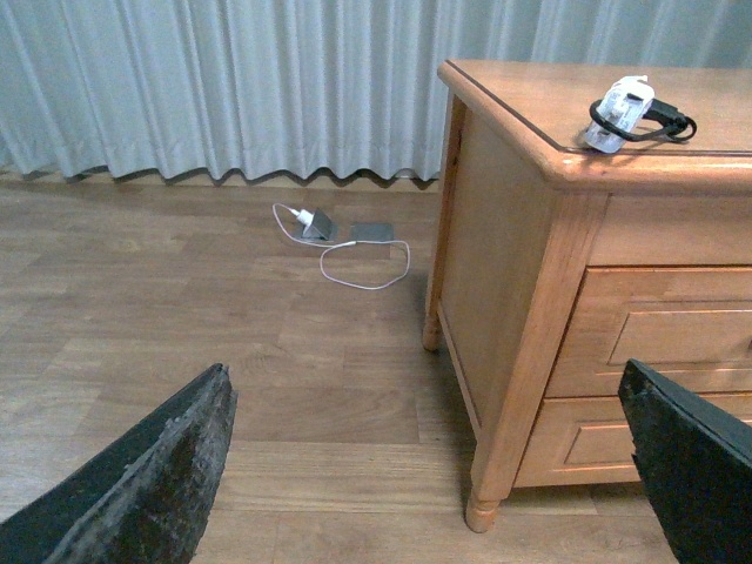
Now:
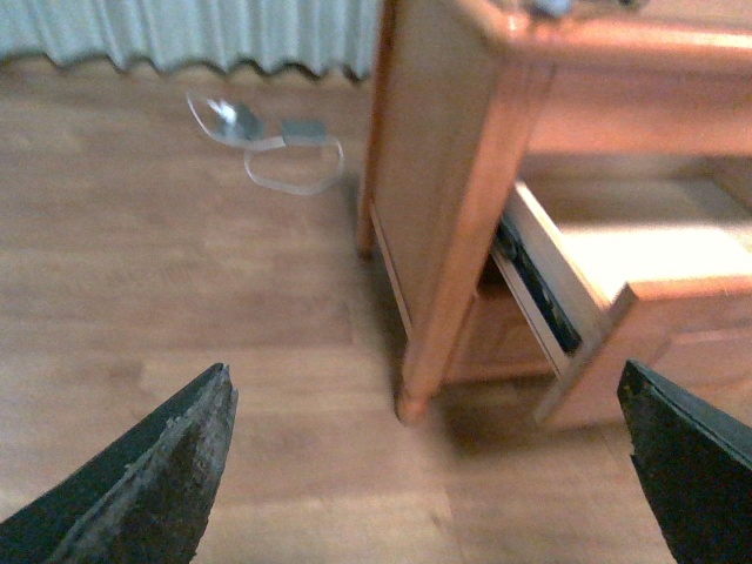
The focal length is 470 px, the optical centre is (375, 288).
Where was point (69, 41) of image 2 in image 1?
[179, 161]
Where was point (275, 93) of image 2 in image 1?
[348, 197]
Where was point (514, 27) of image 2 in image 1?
[568, 161]
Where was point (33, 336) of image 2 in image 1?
[125, 420]
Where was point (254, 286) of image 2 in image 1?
[325, 379]
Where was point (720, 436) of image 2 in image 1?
on the gripper
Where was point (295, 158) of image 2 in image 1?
[366, 257]
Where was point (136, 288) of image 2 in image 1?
hidden
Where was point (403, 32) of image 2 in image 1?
[469, 153]
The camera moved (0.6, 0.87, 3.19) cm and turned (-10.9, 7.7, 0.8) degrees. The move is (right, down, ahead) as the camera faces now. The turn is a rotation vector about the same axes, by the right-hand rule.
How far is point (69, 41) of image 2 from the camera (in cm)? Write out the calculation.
In image 1: (179, 161)
Lens distortion: small
With the camera's turn undone = (179, 161) rotated by (10.9, -7.7, -0.8) degrees = (78, 48)
Parallax in x = 78 - 69 = 9 px, too small to triangulate
Estimated depth ≈ 131.9 cm
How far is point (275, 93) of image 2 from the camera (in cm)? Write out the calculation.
In image 1: (348, 197)
Lens distortion: small
With the camera's turn undone = (348, 197) rotated by (10.9, -7.7, -0.8) degrees = (278, 98)
Parallax in y = 98 - 93 = 5 px, too small to triangulate
Estimated depth ≈ 136.8 cm
